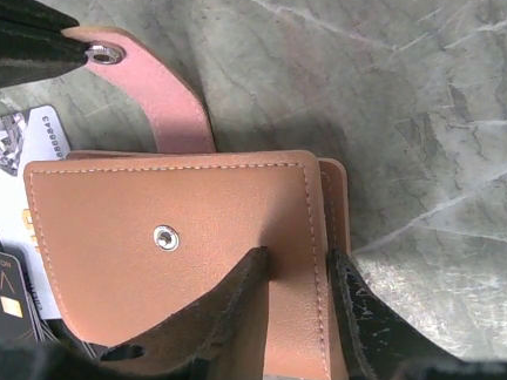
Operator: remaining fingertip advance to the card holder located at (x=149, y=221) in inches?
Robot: 0.5
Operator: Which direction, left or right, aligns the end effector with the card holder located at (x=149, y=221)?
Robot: left
